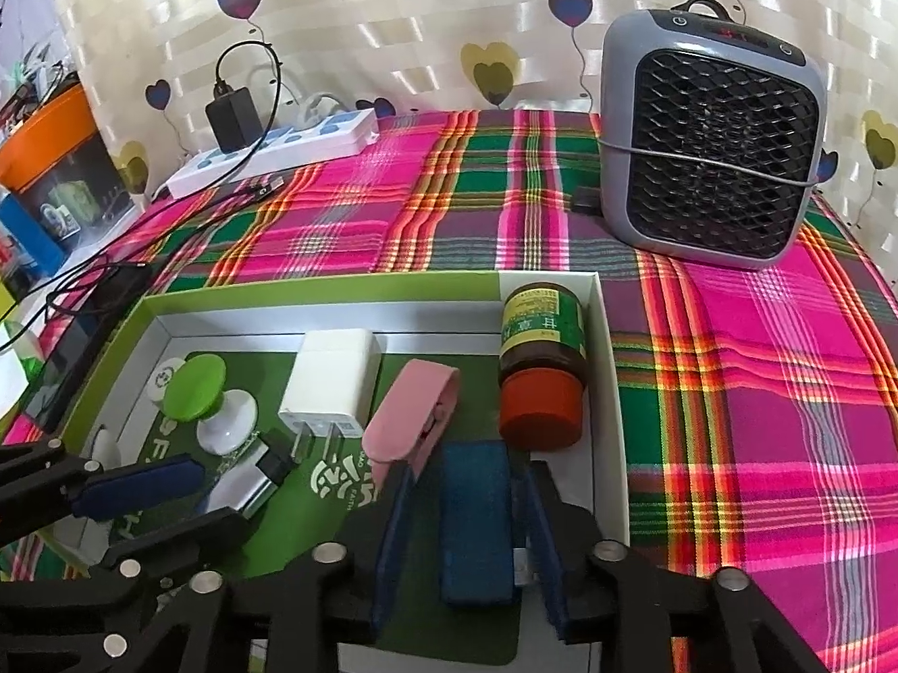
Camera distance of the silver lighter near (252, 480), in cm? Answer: Maybe 13.6 cm.
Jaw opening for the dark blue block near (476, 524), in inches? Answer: Maybe 0.8 in.
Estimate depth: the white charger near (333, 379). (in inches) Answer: 5.9 in from the camera.
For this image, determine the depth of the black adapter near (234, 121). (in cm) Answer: Depth: 32.4 cm.
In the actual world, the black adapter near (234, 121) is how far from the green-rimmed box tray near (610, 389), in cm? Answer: It comes to 43.5 cm.
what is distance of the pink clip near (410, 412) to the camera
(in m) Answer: I'd say 0.132 m.
